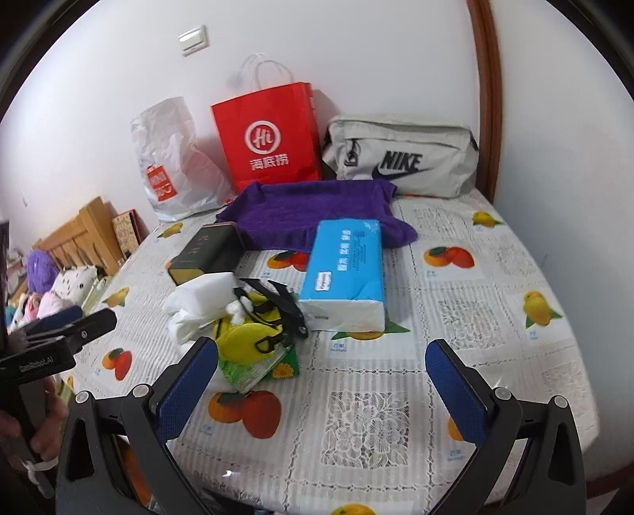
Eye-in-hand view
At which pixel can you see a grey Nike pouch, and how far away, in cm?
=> (400,159), 47 cm
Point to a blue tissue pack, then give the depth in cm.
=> (345,273), 26 cm
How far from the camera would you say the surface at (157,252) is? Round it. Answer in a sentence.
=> In this image, the depth of the surface at (157,252) is roughly 49 cm.
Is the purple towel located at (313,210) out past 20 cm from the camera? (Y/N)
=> Y
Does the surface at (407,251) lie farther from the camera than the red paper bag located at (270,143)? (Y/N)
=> N
